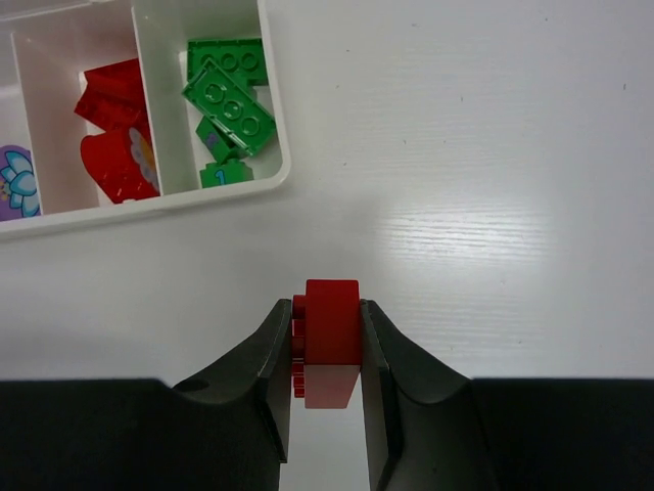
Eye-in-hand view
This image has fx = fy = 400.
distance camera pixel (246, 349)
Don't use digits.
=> Ten centimetres
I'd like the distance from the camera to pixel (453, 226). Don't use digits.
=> Thirty-one centimetres
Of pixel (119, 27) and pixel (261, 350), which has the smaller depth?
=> Pixel (261, 350)
